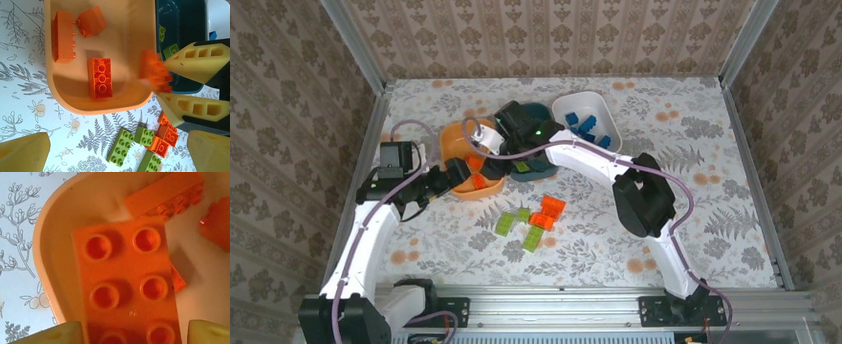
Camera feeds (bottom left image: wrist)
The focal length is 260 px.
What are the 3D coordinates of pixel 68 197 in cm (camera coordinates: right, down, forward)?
(-3.2, -4.3, 18.1)

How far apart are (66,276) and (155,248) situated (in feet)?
0.358

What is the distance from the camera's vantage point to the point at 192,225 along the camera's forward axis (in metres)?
0.217

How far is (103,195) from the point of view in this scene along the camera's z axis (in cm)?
20.2

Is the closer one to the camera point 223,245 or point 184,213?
point 223,245

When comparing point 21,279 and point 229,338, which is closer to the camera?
point 229,338

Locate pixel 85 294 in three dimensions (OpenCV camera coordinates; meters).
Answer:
(-0.010, 0.012, 0.092)

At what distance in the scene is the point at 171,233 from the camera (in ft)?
0.718

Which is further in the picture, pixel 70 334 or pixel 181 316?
pixel 181 316

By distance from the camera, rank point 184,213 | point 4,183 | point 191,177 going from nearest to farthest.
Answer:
point 191,177 → point 184,213 → point 4,183

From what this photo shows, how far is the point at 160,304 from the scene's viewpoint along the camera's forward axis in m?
0.092

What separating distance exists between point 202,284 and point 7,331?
0.537 feet

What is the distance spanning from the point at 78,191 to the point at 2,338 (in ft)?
0.454

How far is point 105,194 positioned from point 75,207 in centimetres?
2.7

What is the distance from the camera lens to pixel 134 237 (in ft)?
0.301

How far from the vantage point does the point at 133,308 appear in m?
0.092

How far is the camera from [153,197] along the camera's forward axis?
0.196 m

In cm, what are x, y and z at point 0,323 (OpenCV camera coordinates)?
(-9.6, 5.4, 23.1)

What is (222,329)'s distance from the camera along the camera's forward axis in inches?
3.19

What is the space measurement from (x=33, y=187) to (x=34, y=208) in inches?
0.96

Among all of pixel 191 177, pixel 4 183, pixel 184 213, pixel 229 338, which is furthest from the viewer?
pixel 4 183

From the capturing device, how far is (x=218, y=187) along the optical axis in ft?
0.728

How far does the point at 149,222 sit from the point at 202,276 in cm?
12.9
